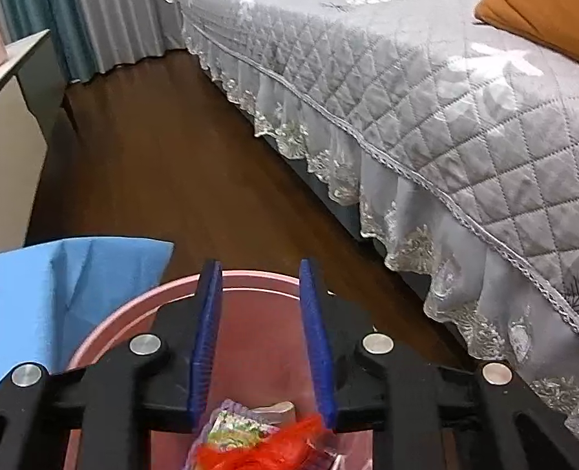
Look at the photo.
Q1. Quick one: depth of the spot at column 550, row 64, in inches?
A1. Depth: 10.1 inches.

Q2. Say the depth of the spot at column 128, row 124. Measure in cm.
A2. 130.1 centimetres.

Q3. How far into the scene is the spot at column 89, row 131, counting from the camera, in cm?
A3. Close to 131.5 centimetres.

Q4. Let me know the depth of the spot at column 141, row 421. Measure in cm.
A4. Approximately 6.5 centimetres.

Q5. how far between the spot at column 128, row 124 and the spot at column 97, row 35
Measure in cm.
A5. I'd say 89.4 centimetres.

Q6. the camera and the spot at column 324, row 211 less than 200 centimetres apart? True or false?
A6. true

